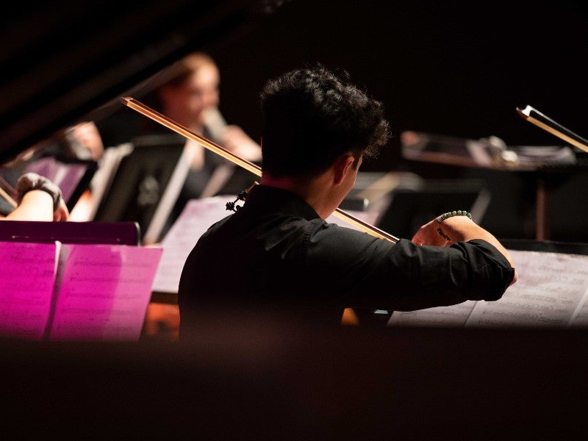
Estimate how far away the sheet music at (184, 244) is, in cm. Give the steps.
Opposite edges: (218, 196), (153, 291)
Real size ~ 27.0 cm
Size in pixels = sqrt((218 - 153)**2 + (291 - 196)**2) = 115 px
Focal length ~ 3420 px
Depth = focal length * real size / size in pixels = 3420 * 27.0 / 115 = 803.0 cm
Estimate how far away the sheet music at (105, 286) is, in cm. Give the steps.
Opposite edges: (50, 337), (161, 249)
Real size ~ 31.3 cm
Size in pixels = sqrt((161 - 50)**2 + (337 - 249)**2) = 142 px
Depth = focal length * real size / size in pixels = 3420 * 31.3 / 142 = 753.8 cm
